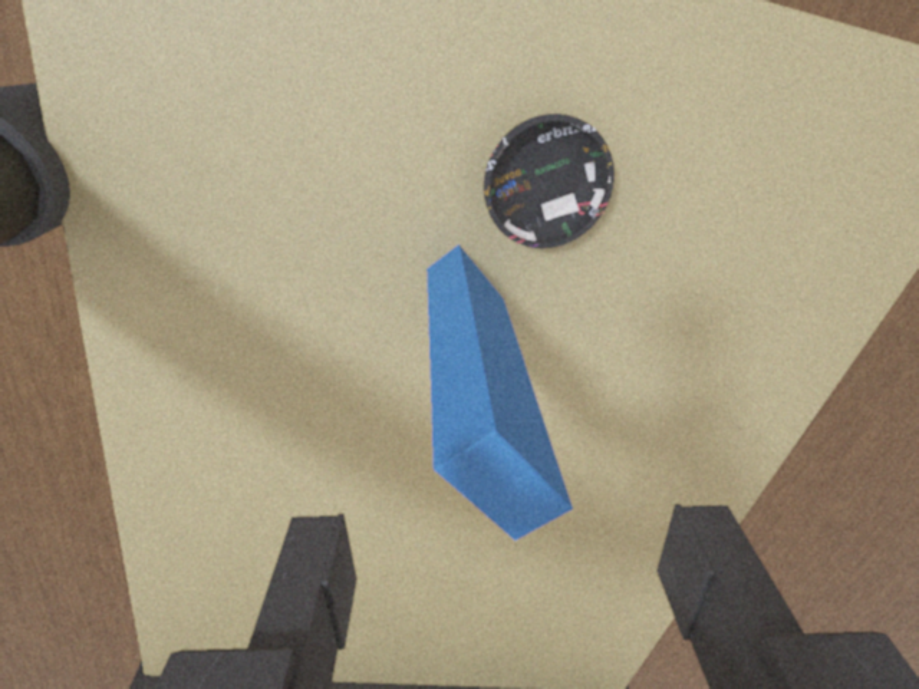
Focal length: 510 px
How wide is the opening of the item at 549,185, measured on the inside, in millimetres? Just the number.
78
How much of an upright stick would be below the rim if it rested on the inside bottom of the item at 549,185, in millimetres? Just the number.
20
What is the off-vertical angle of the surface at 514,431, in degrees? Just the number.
0
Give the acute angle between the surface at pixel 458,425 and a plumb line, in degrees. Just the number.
0
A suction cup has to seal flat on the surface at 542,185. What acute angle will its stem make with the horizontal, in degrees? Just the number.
90
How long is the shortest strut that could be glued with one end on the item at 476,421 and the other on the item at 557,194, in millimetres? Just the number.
30
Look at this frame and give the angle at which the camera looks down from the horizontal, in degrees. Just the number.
59
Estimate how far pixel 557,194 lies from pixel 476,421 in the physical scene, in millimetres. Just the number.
212
